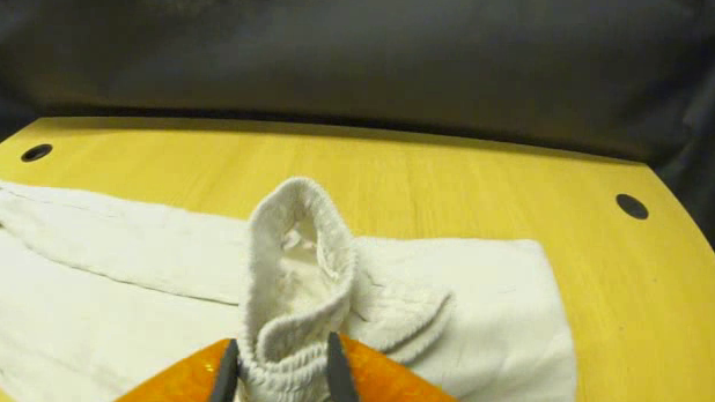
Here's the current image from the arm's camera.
Input: Say which is nearer to the lens: point column 575, row 75 or the trousers at column 90, row 287. Reply in plain English.
Output: The trousers at column 90, row 287 is closest.
Input: Say which is nearer to the lens: point column 446, row 88 or point column 6, row 302. Reply in plain English.
Output: Point column 6, row 302 is closest.
Input: Say which is nearer to the lens: point column 323, row 131 or point column 172, row 200. Reply in plain English.
Output: Point column 172, row 200 is closest.
Input: Point column 363, row 164 — depth? Reply in plain English.
Output: Somewhere near 476 mm.
Input: Work out how far point column 369, row 106 is from the camera's viewpoint. Reply in plain English.
Output: Depth: 513 mm.
Input: Tell me how far it is between the trousers at column 90, row 287 and point column 446, row 88. Reply in plain English.
Output: Around 498 mm, point to point.
Input: Please determine how far apart point column 575, row 75 and point column 363, row 164 are. Reply in plain English.
Output: 363 mm
